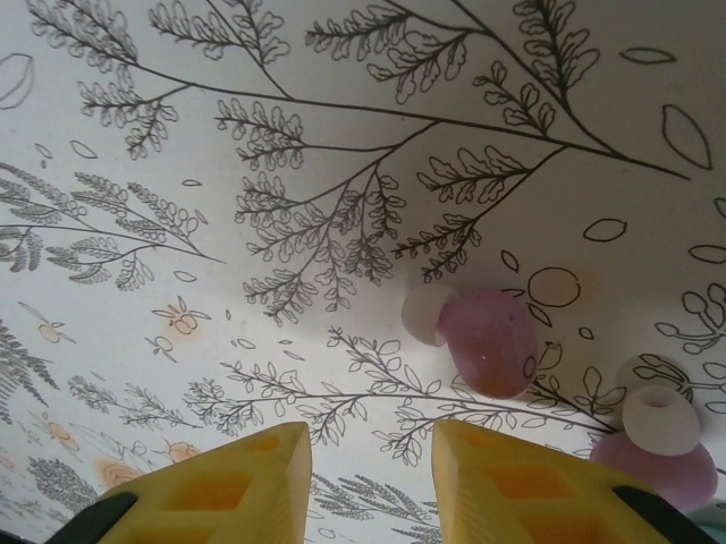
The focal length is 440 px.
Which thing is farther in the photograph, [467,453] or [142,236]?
[142,236]

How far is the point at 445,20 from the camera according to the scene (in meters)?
0.065

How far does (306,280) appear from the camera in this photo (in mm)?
100

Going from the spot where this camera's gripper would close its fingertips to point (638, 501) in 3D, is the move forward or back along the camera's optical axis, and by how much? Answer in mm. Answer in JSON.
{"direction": "back", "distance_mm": 34}

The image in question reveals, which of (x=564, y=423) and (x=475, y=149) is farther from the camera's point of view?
(x=564, y=423)

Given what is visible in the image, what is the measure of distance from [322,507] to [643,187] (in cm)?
13.7

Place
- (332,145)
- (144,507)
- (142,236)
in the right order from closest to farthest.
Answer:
(144,507), (332,145), (142,236)

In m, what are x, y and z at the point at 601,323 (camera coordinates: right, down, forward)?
(0.044, 0.010, 0.082)

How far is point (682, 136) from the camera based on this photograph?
0.063 m

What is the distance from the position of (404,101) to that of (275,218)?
3.7 centimetres

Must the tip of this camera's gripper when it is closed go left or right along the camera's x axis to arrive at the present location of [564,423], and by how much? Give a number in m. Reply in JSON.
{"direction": "right", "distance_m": 0.042}

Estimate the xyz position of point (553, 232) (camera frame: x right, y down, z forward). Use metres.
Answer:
(0.032, -0.007, 0.076)

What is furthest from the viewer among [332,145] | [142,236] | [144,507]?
[142,236]

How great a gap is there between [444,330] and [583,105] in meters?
0.043

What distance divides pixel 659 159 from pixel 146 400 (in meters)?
0.160

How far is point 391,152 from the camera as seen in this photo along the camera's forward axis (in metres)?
0.078

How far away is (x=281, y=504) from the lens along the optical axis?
0.066 m

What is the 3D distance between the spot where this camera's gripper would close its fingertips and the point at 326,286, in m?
0.034

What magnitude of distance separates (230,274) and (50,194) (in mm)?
54

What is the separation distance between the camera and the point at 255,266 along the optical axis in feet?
0.338

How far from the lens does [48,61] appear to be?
3.65 inches

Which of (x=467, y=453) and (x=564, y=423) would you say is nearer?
(x=467, y=453)

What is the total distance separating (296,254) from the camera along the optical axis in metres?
0.097

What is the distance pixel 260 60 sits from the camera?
0.255 ft

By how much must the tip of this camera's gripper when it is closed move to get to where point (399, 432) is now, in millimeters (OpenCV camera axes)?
(8, 7, 23)

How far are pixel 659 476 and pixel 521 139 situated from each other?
0.221 ft

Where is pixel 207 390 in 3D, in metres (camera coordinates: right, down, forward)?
(-0.049, 0.037, 0.136)
